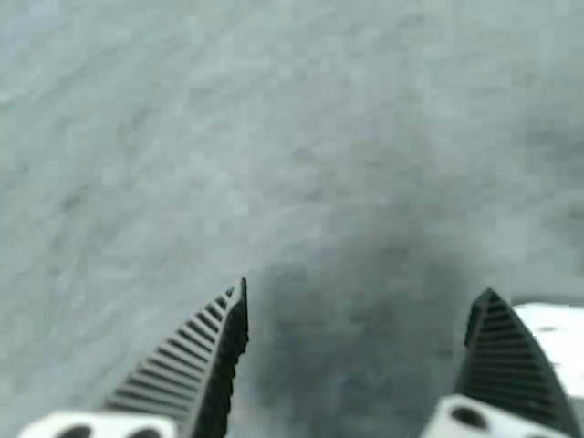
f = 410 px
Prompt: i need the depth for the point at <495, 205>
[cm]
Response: 15.8 centimetres

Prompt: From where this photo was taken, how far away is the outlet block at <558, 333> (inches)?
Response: 5.7 inches

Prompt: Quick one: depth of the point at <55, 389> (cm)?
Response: 14.1 centimetres

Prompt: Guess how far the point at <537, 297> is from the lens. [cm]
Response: 15.3 centimetres

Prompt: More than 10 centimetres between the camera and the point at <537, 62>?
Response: yes

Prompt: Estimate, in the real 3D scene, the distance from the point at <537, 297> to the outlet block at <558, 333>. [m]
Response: 0.014 metres

